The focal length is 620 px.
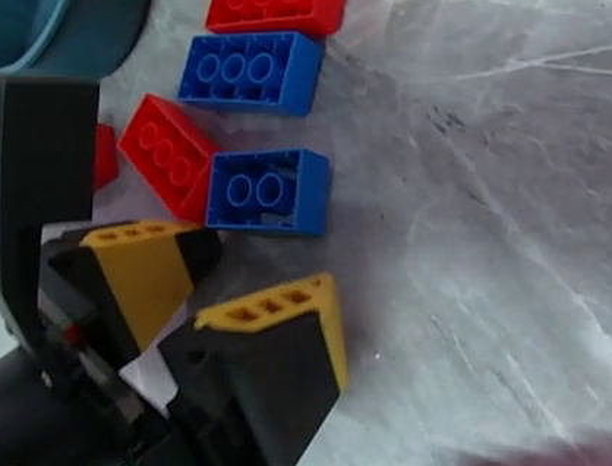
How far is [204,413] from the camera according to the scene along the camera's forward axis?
17.7 centimetres

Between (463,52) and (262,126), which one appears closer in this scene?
(463,52)

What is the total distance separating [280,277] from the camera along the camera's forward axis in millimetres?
262

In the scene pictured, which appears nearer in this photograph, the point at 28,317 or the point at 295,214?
the point at 28,317

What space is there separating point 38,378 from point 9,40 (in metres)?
0.319

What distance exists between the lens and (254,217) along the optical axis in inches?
10.05

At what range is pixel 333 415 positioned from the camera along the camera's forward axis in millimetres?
239

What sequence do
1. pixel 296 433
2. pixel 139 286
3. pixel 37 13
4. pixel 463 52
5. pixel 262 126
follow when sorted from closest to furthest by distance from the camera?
pixel 296 433 → pixel 463 52 → pixel 139 286 → pixel 262 126 → pixel 37 13

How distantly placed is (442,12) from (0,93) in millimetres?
169

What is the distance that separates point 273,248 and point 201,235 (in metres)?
0.033

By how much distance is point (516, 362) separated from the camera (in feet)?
0.658

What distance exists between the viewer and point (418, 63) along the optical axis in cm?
23.6

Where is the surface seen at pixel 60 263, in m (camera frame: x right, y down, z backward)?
(-0.097, 0.012, -0.230)

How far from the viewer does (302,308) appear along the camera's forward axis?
0.641 feet

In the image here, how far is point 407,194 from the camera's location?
0.763 feet

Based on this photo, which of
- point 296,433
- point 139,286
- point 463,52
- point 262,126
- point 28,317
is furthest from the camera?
point 262,126

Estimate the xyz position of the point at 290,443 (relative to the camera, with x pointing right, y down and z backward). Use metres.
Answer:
(-0.006, 0.068, -0.194)

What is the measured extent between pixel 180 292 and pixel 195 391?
10.1 cm

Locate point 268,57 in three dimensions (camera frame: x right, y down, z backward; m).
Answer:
(-0.016, -0.072, -0.251)

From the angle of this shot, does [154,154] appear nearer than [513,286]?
No

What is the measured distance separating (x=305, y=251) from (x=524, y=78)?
4.38 inches

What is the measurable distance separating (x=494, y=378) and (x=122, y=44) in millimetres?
266

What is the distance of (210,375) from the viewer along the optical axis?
172 mm
